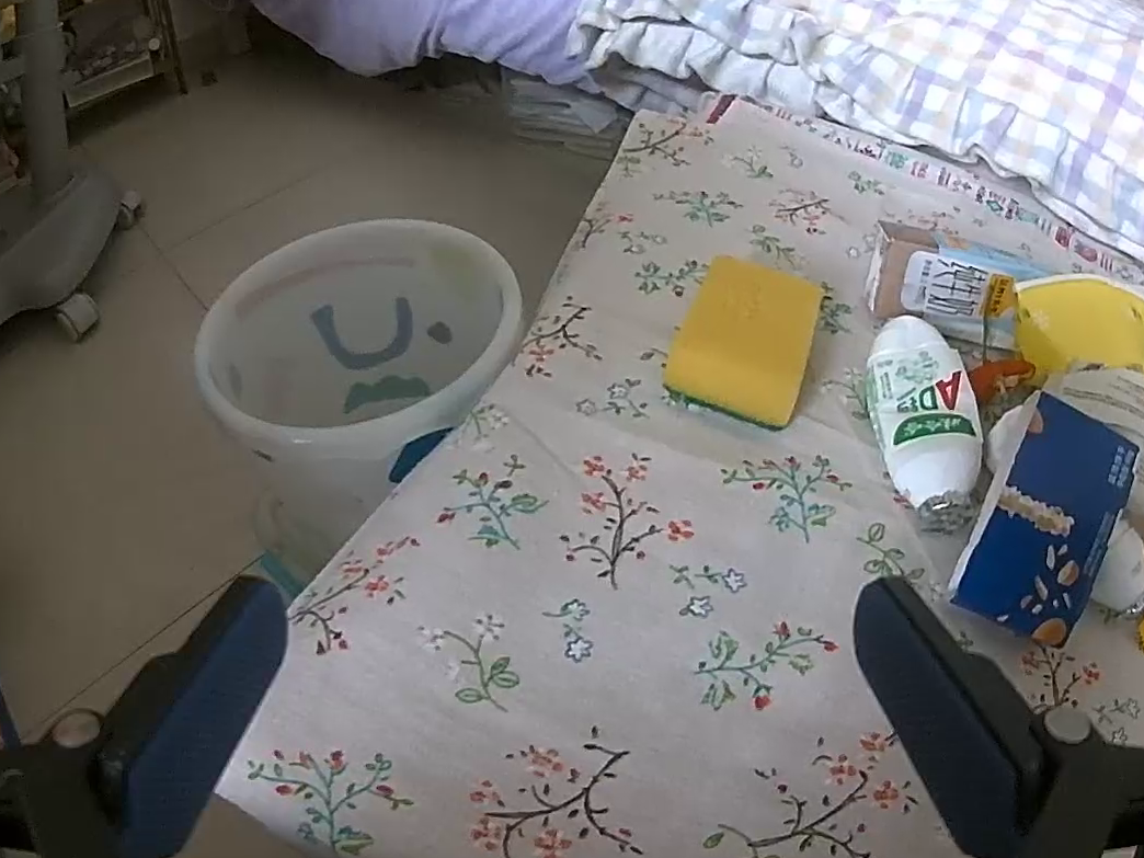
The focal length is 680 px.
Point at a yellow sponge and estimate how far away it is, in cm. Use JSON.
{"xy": [738, 356], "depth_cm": 28.3}
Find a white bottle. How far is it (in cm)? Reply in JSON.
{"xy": [914, 381], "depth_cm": 28.8}
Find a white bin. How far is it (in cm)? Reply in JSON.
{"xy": [361, 342], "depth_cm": 46.4}
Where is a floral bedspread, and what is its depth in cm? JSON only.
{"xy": [573, 712], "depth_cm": 20.7}
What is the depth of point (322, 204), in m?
0.978
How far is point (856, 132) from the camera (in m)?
0.492
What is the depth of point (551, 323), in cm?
33.6
